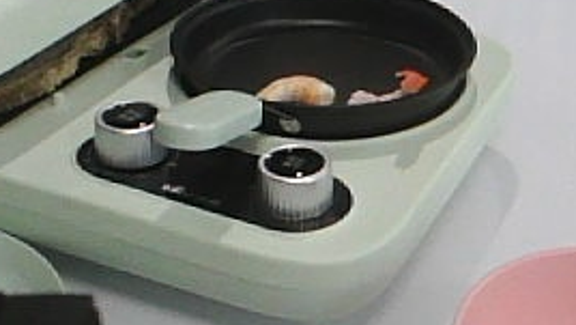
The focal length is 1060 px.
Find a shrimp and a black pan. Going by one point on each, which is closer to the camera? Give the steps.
Shrimp: pixel (299, 89), depth ≈ 54.4 cm
Black pan: pixel (342, 31), depth ≈ 63.2 cm
Compare the depths: 54.4 < 63.2
Closer to the camera: shrimp
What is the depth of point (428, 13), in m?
0.610
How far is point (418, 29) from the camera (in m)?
0.612
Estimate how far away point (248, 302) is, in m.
0.446
